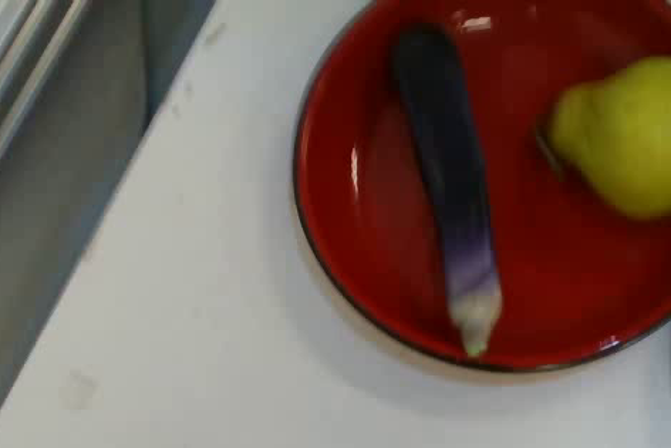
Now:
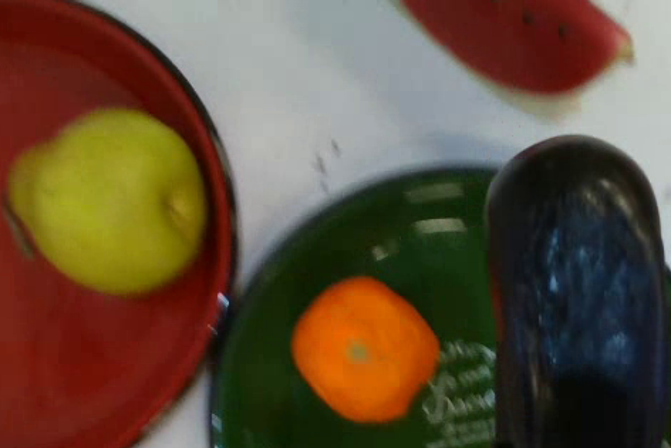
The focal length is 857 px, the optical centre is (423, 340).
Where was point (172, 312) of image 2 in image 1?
[659, 245]
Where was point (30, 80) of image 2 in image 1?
[569, 47]
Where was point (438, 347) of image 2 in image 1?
out of view
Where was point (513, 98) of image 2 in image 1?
out of view
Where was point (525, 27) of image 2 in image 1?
out of view
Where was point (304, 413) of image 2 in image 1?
out of view
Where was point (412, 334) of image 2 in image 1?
out of view
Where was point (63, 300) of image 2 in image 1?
[565, 220]
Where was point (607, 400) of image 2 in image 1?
out of view
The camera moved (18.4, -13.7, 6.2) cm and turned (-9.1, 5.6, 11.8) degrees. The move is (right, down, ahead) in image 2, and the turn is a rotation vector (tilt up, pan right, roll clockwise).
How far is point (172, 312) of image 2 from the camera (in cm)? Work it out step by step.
In image 1: (659, 245)
Lens distortion: small
With the camera's turn undone = (659, 245) rotated by (9.1, -5.6, -11.8) degrees = (539, 69)
Shift in x = 539 - 172 = 367 px
Pixels from centre = 539 - 423 = 116 px
Depth = (focal length * move right - pixels from centre * move ahead) / shift = (857 * 18.4 - 116 * 6.2) / 367 = (15768.8 - 719.2) / 367 = 15049.6 / 367 = 41.0 cm
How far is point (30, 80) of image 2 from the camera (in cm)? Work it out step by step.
In image 1: (569, 47)
Lens distortion: small
With the camera's turn undone = (569, 47) rotated by (9.1, -5.6, -11.8) degrees = (411, -128)
Shift in x = 411 - 30 = 381 px
Pixels from centre = 411 - 423 = -12 px
Depth = (focal length * move right - pixels from centre * move ahead) / shift = (857 * 18.4 - (-12) * 6.2) / 381 = (15768.8 - (-74.4)) / 381 = 15843.2 / 381 = 41.6 cm
